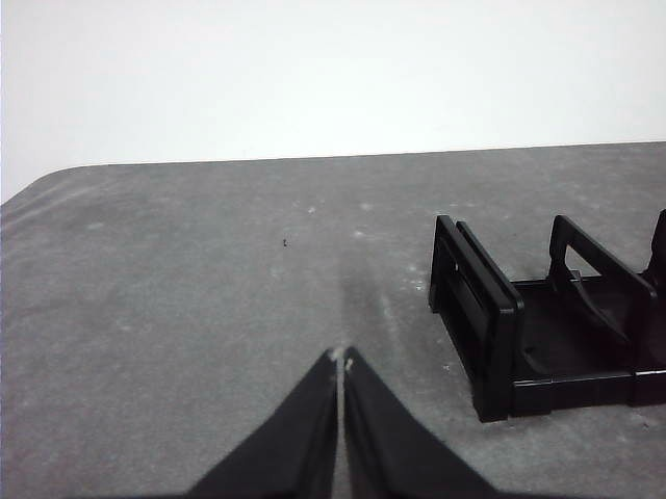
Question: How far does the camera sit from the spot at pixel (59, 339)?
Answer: 348 millimetres

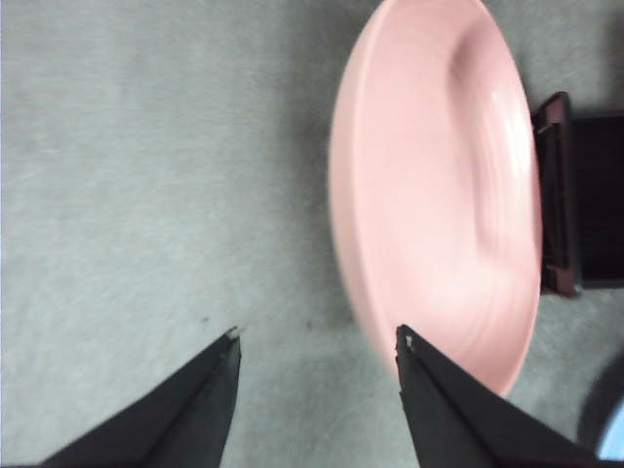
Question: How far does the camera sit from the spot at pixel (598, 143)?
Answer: 284 millimetres

